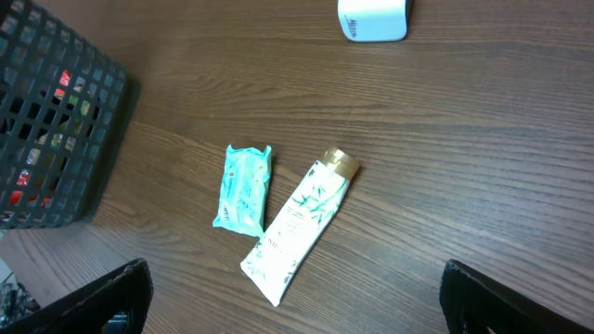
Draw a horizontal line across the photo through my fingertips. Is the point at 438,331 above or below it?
Below
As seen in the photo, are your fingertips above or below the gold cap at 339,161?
Below
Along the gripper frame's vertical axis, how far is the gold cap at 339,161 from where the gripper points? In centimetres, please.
7.5 centimetres down
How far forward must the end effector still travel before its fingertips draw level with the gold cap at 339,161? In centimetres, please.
26.1 centimetres
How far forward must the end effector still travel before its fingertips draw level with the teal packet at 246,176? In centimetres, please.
31.4 centimetres
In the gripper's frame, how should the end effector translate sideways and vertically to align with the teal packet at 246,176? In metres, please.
0.071 metres to the left and 0.122 metres down
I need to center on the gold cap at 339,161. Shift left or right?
Right
